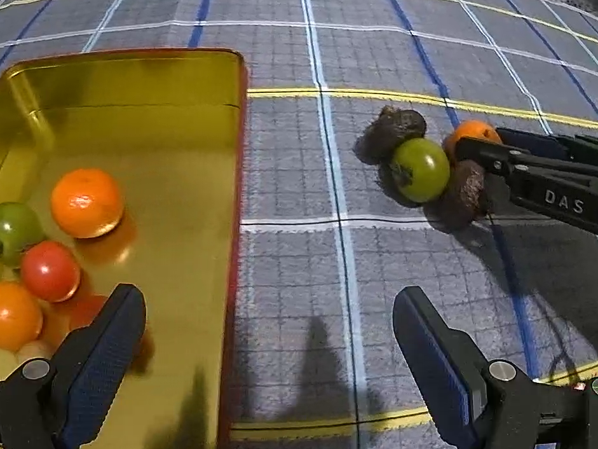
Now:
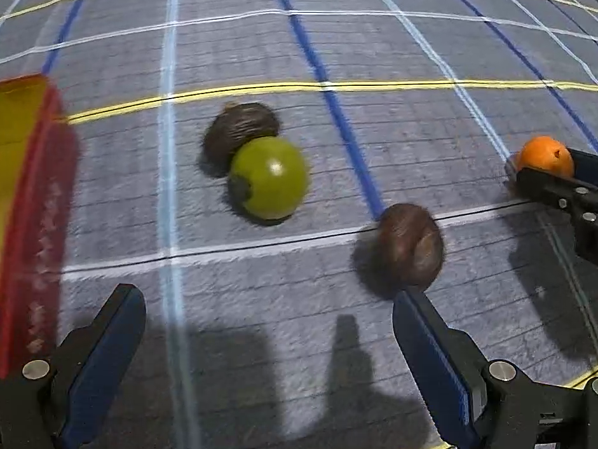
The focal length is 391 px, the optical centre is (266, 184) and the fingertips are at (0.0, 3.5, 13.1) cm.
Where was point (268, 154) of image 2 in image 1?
[424, 152]
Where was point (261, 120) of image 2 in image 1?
[417, 124]
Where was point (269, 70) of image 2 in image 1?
[402, 81]
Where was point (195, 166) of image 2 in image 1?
[353, 152]
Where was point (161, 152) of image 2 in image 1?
[324, 135]
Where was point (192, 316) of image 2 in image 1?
[361, 268]
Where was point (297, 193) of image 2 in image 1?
[442, 186]
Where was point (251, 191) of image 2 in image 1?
[411, 179]
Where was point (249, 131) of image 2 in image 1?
[408, 132]
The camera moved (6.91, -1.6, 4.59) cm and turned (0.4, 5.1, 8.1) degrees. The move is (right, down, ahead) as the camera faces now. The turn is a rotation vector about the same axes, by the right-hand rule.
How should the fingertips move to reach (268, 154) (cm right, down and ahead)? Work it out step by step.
Match in image 1: (424, 152)
Lens distortion: too large to triangulate
Depth by eye ≈ 16.9 cm
Right of the camera = (x − centre x) × depth ÷ focal length = (268 − 266) × 16.9 ÷ 391 = 0.1 cm
Down from the camera = (y − centre y) × depth ÷ focal length = (154 − 184) × 16.9 ÷ 391 = -1.3 cm
Offset = (right, down, depth) − fingertips = (0.1, -1.3, 16.9) − (0.0, 3.5, 13.1) = (0.1, -4.8, 3.8) cm
Would closing now pinch that exact spot? no
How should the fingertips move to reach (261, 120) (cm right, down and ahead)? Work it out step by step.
Match in image 1: (417, 124)
Lens distortion: too large to triangulate
Depth by eye ≈ 18.3 cm
Right of the camera = (x − centre x) × depth ÷ focal length = (261 − 266) × 18.3 ÷ 391 = -0.2 cm
Down from the camera = (y − centre y) × depth ÷ focal length = (120 − 184) × 18.3 ÷ 391 = -3.0 cm
Offset = (right, down, depth) − fingertips = (-0.2, -3.0, 18.3) − (0.0, 3.5, 13.1) = (-0.2, -6.5, 5.2) cm
Would closing now pinch that exact spot? no
